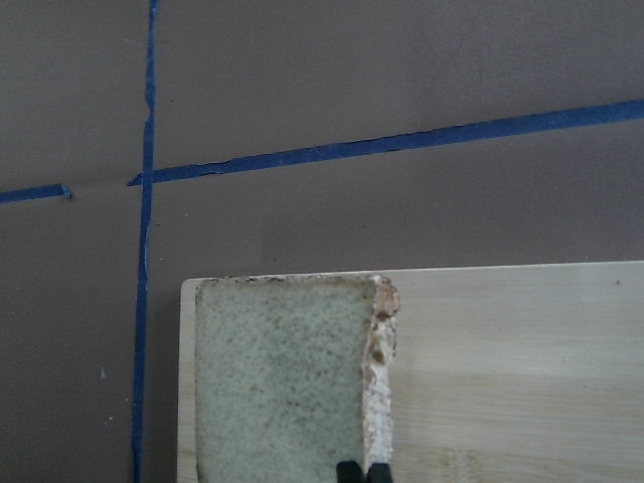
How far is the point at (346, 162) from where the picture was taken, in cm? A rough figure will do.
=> About 30 cm
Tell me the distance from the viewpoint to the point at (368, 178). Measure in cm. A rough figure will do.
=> About 29 cm
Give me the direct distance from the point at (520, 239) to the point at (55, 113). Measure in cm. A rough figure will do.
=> About 39 cm
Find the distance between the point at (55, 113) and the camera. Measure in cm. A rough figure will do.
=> About 40 cm
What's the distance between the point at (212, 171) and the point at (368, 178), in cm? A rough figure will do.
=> About 12 cm
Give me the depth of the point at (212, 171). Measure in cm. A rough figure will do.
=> About 34 cm
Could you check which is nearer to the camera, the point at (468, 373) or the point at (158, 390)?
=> The point at (468, 373)
